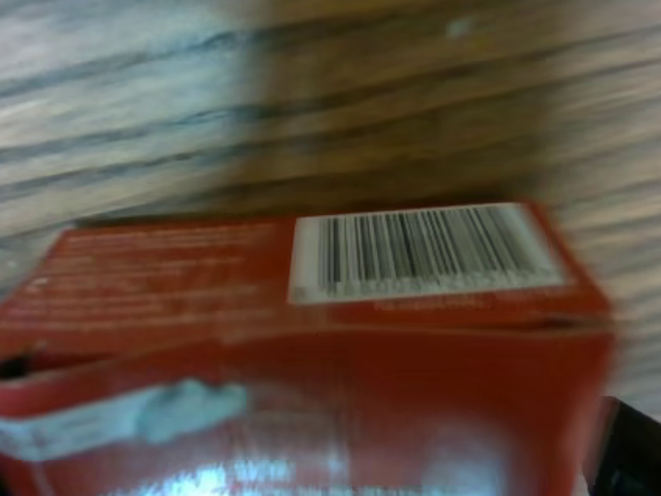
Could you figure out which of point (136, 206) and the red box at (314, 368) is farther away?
point (136, 206)

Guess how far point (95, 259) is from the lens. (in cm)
approximately 7.2 cm

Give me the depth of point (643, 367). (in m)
approximately 0.092 m

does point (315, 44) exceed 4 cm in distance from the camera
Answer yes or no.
yes

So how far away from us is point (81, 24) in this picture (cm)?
approximately 6.6 cm

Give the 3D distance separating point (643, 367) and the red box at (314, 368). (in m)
approximately 0.072 m

